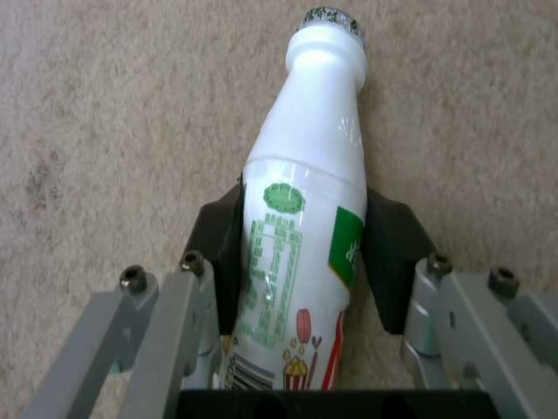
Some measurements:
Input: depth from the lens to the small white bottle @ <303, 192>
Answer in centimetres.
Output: Around 9.6 cm.
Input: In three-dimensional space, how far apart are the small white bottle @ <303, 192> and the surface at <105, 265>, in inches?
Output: About 4.8 in, straight-line.
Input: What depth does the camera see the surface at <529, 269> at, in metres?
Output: It's about 0.110 m away.
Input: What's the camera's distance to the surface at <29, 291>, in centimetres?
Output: I'd estimate 16.4 cm.
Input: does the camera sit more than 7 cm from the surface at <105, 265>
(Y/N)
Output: Y
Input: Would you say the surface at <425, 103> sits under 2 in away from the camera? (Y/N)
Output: N
